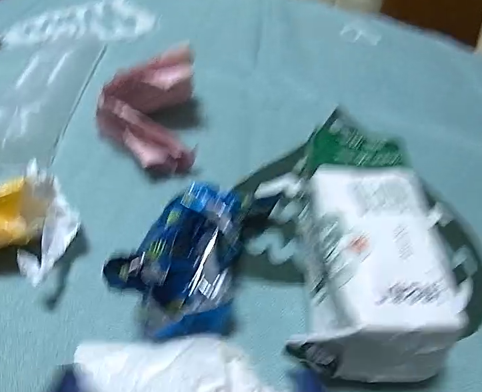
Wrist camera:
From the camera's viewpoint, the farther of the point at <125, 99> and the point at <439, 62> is the point at <439, 62>.
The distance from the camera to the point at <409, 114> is thirty centimetres.
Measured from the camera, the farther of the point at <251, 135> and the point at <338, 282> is the point at <251, 135>.
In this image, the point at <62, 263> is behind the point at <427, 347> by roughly five centimetres.
